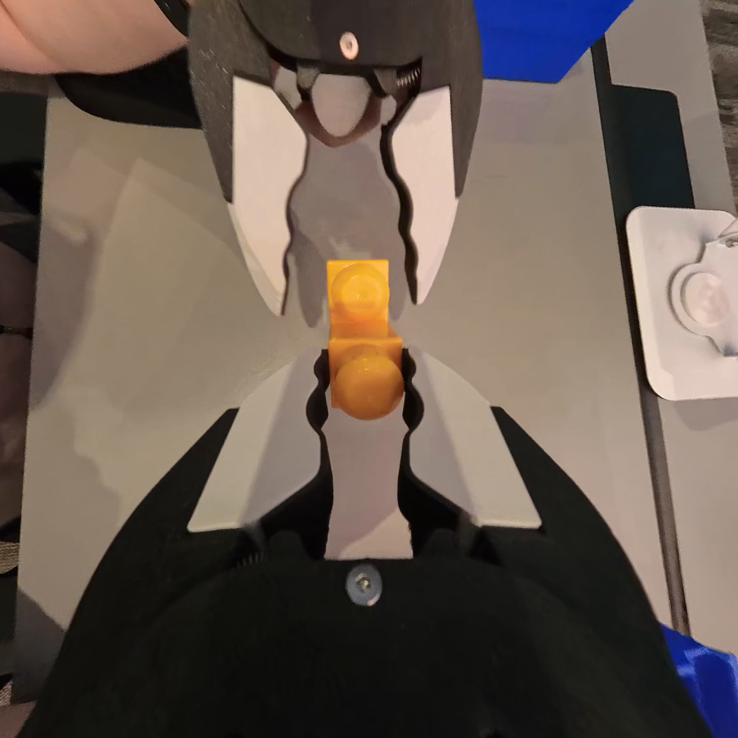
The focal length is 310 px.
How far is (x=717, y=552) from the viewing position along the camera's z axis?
33.4 centimetres

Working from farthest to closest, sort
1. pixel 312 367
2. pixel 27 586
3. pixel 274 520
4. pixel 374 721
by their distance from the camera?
pixel 27 586 → pixel 312 367 → pixel 274 520 → pixel 374 721

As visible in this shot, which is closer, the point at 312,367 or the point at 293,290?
the point at 312,367

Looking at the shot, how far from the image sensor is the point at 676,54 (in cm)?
40.3

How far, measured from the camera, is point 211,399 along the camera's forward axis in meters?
0.272

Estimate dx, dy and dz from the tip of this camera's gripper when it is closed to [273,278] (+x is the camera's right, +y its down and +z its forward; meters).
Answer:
(-0.044, -0.036, 0.000)

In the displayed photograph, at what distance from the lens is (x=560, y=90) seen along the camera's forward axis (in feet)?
1.208

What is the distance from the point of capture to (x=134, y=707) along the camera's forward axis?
0.039 meters

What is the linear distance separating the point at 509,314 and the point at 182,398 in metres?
0.326

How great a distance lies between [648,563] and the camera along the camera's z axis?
1.051 feet

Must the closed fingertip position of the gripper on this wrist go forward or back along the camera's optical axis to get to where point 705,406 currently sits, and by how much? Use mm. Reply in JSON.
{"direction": "forward", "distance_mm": 206}

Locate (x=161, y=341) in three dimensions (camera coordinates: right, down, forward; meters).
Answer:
(-0.182, -0.024, 0.271)

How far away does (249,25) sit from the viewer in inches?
4.00

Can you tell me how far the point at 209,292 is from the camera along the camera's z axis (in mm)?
281

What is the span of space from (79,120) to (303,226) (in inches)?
8.53

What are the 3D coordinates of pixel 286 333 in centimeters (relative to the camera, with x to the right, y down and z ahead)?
(-7.6, -3.3, 28.8)

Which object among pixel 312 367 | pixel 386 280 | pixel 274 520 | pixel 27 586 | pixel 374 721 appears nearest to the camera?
pixel 374 721

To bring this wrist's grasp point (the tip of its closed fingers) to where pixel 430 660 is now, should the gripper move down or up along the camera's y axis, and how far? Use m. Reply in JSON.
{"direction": "down", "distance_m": 0.047}

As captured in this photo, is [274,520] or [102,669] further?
[274,520]

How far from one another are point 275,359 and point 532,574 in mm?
260

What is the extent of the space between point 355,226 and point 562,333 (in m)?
0.246

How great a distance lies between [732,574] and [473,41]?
1.768 ft

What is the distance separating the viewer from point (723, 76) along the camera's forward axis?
57.65 inches

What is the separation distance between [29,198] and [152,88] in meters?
0.337

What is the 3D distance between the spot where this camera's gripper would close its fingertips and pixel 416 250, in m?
0.059

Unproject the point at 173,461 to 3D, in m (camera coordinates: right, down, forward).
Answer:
(-0.166, 0.079, 0.262)

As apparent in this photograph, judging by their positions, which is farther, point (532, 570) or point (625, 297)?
point (625, 297)
